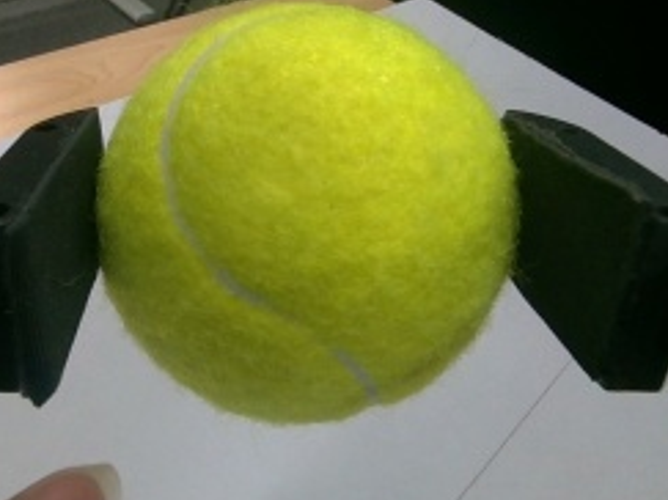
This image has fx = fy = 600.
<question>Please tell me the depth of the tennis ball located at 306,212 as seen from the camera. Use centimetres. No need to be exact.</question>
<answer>8 centimetres</answer>
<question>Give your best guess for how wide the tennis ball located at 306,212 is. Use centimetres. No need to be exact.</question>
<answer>7 centimetres</answer>
